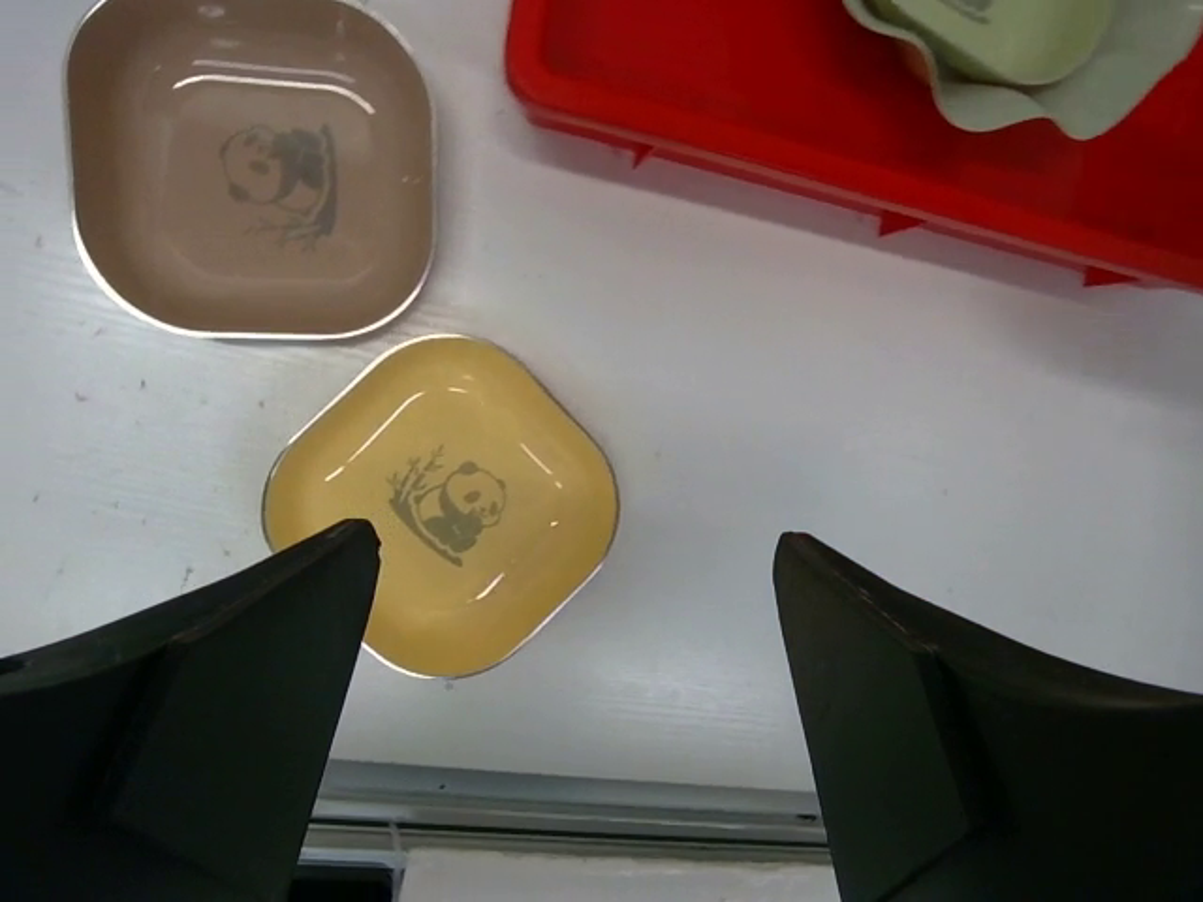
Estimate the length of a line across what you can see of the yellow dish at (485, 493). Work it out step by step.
Real size ~ 14.4 cm
Edges: (340, 396), (550, 617)
Size in the image = sqrt((550 - 340)**2 + (617 - 396)**2) = 305 px
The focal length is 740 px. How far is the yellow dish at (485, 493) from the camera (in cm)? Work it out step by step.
Depth = focal length * real size / size in the image = 740 * 14.4 / 305 = 34.9 cm
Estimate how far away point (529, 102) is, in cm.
29.2
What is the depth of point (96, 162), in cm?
30.1
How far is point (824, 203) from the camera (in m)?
0.40
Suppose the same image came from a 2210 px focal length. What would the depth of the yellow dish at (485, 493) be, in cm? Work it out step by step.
Depth = focal length * real size / size in the image = 2210 * 14.4 / 305 = 104.3 cm
